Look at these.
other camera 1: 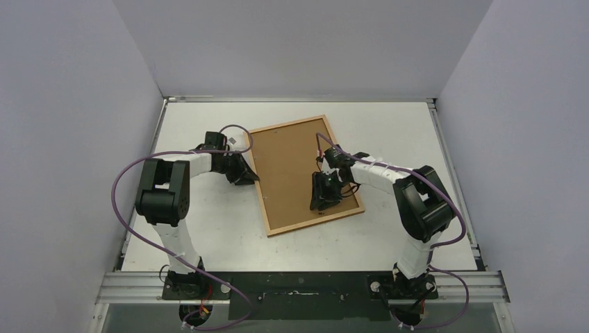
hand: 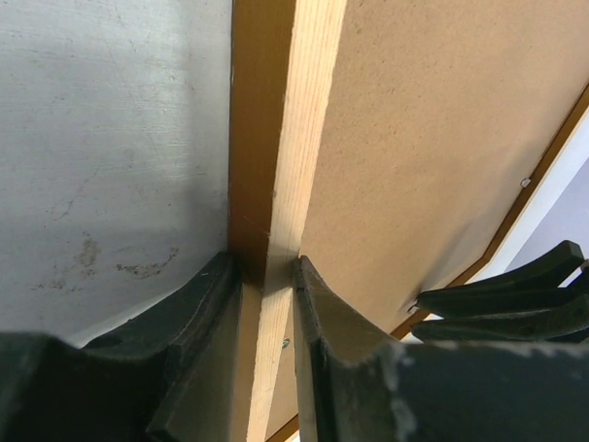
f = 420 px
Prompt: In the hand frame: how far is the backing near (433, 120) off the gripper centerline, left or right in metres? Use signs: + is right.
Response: +0.071

